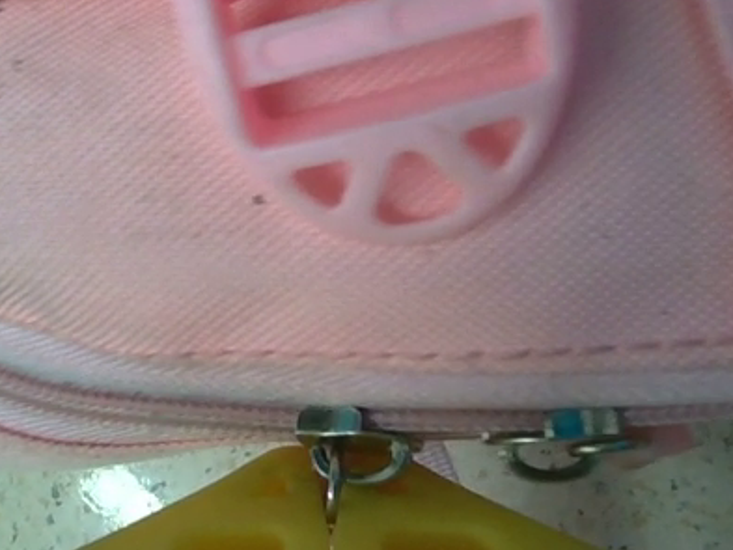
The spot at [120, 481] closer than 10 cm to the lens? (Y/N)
N
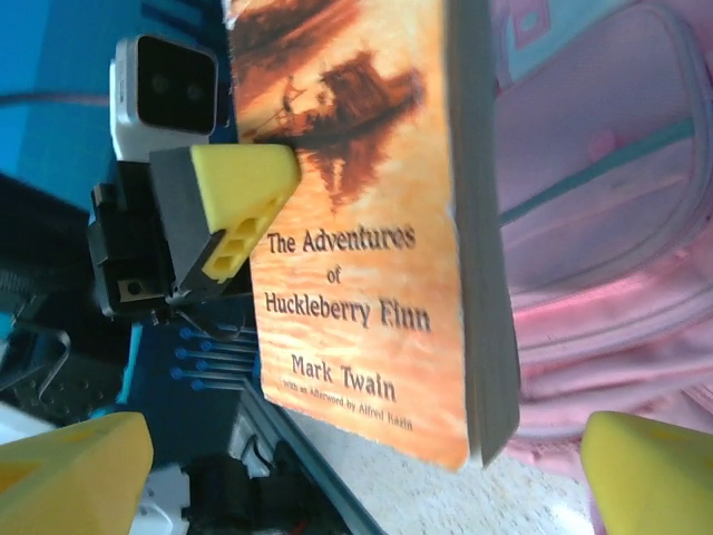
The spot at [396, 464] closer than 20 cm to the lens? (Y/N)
N
